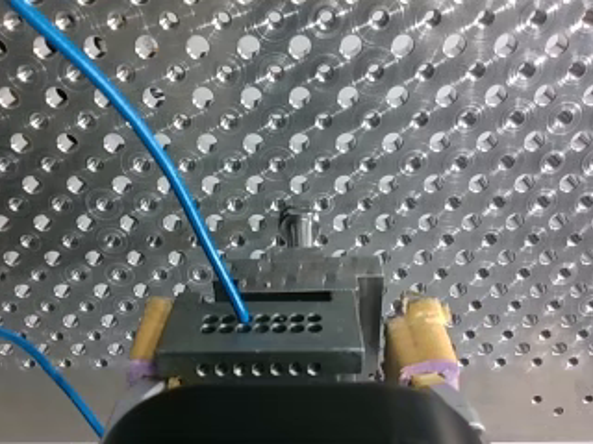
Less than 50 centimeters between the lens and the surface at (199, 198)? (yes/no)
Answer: yes
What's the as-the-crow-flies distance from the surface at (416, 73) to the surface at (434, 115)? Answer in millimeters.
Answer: roughly 20 millimeters
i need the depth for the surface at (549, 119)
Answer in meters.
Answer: roughly 0.236 meters
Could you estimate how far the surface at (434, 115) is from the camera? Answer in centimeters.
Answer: roughly 23.5 centimeters
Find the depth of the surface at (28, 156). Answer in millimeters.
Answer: roughly 243 millimeters
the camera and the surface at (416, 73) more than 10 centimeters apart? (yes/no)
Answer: yes
